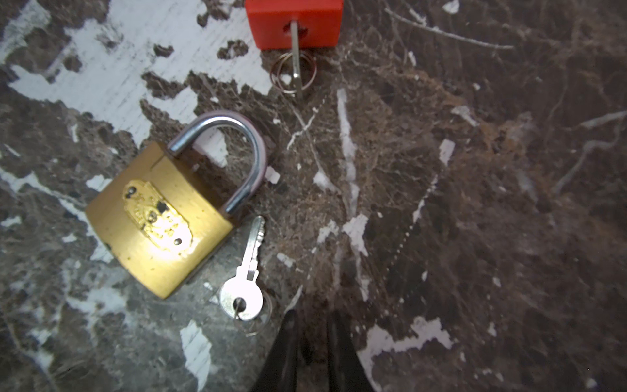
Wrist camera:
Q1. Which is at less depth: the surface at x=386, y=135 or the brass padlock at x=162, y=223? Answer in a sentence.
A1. The brass padlock at x=162, y=223 is nearer the lens.

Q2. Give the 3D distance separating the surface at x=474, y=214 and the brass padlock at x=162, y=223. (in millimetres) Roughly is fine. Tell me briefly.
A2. About 137 mm apart.

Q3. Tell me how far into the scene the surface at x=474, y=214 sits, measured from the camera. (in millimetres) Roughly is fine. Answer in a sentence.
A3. The camera is 105 mm from the surface at x=474, y=214.

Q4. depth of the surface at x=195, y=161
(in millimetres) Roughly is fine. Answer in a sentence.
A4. Its depth is about 103 mm.

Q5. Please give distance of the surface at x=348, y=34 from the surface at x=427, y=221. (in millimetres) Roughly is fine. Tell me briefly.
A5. Straight line: 93 mm.

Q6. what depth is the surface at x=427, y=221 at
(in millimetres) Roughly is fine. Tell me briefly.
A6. About 105 mm from the camera.

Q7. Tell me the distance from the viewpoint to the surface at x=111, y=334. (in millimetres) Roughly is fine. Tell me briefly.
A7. Around 99 mm.

